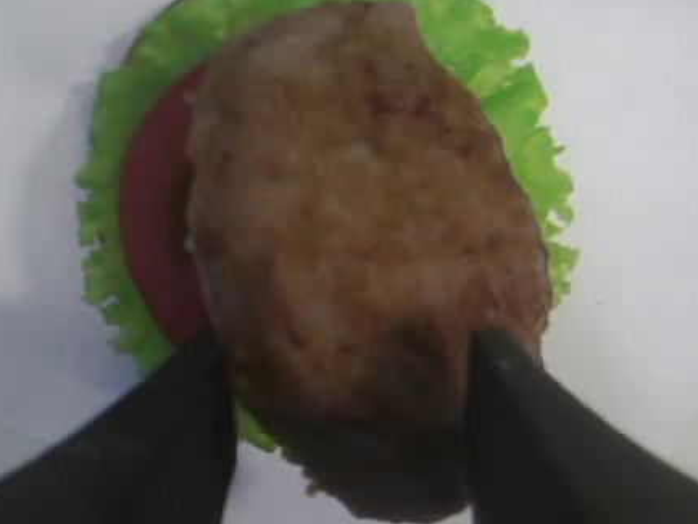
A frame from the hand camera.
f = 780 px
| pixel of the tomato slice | (157, 215) |
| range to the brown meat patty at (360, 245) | 11.5 cm |
